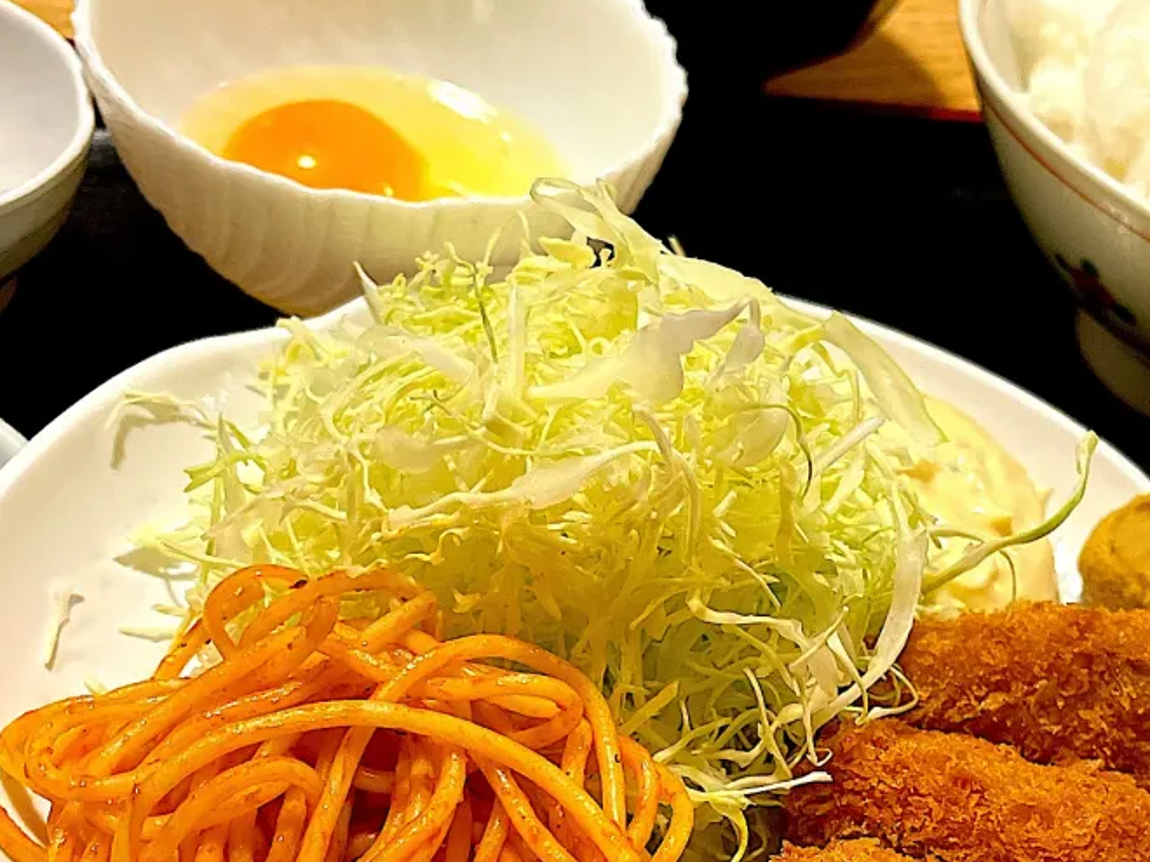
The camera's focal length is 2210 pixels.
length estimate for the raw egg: 0.074 m
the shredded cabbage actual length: 0.152 m
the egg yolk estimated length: 0.037 m
